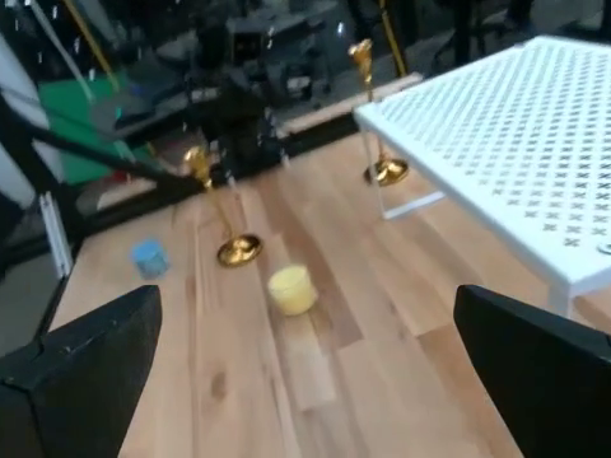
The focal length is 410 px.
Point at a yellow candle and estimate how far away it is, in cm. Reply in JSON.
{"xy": [293, 293], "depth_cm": 44.0}
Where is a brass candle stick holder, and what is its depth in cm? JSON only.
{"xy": [387, 171], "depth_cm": 63.0}
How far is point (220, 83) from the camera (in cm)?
54.9
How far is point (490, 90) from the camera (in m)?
0.396
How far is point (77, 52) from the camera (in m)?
3.212
